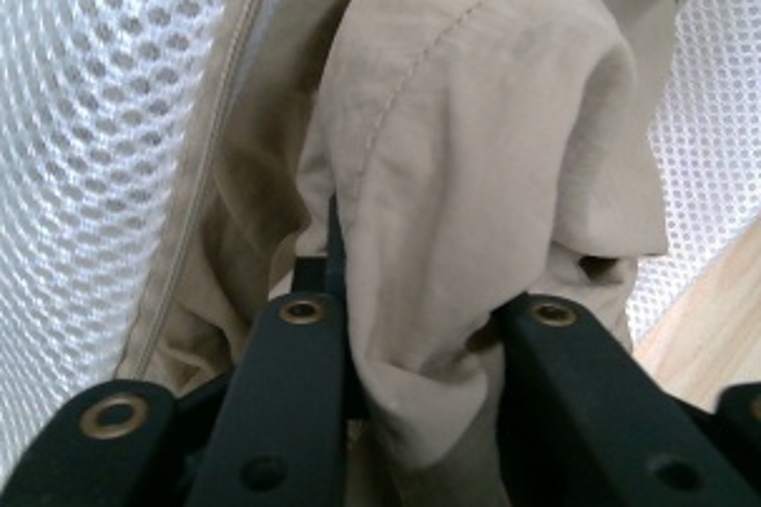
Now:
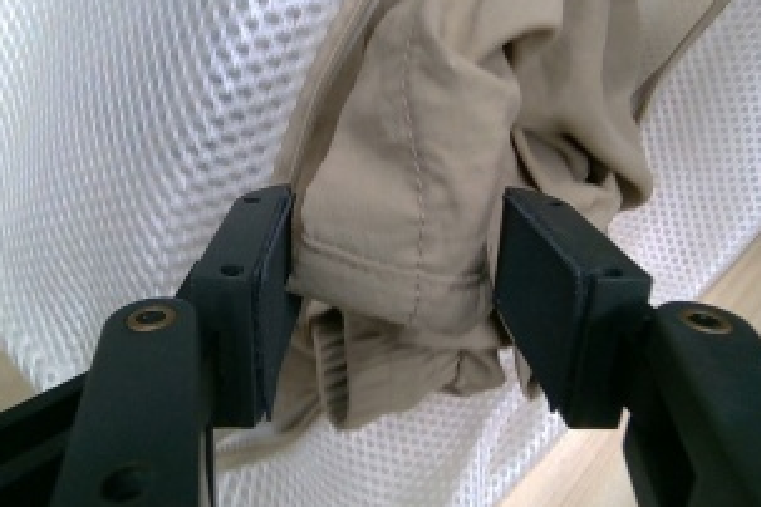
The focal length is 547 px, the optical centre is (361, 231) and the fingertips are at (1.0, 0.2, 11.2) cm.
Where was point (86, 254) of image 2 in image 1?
out of view
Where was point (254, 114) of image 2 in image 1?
[140, 92]
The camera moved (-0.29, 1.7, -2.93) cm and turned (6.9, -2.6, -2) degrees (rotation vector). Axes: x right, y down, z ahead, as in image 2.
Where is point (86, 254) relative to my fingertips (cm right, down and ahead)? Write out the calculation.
Same point in image 1: out of view, so can't triangulate
Estimated depth ≈ 15.0 cm
Right of the camera = (x − centre x) × depth ÷ focal length = (86 − 361) × 15.0 ÷ 547 = -7.5 cm
Down from the camera = (y − centre y) × depth ÷ focal length = (254 − 231) × 15.0 ÷ 547 = 0.6 cm
From the fingertips = (right, down, depth) − fingertips = (-7.5, 0.6, 15.0) − (1.0, 0.2, 11.2) = (-8.5, 0.4, 3.8) cm
Is that point where the fingertips would close? no
